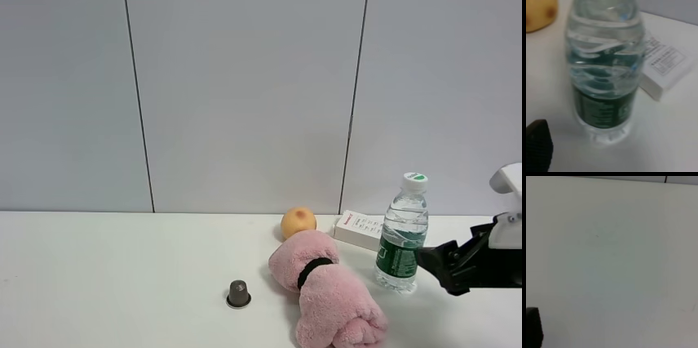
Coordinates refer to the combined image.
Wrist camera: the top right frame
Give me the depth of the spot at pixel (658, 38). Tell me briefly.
About 0.28 m from the camera.
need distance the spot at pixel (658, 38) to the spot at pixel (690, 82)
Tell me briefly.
It's about 0.07 m.
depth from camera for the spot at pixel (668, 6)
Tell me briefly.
Looks like 0.32 m.
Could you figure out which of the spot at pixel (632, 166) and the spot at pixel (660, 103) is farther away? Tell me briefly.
The spot at pixel (660, 103) is further.
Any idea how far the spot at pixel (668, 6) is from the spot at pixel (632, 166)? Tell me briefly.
Approximately 0.23 m.
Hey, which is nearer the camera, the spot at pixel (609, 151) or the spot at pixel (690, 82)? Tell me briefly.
The spot at pixel (609, 151), it seems.
